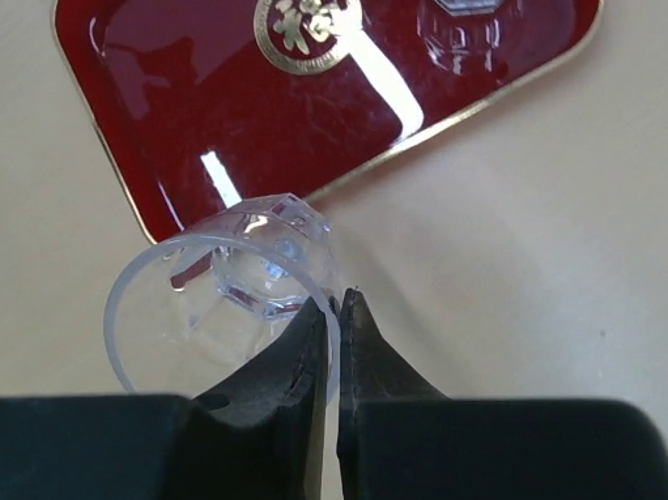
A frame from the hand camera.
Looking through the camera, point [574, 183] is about 227 mm away.
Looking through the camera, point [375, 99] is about 245 mm away.
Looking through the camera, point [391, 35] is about 242 mm away.
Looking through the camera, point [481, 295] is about 240 mm away.
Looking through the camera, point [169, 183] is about 277 mm away.
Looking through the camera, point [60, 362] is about 304 mm away.
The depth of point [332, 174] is 252 mm.
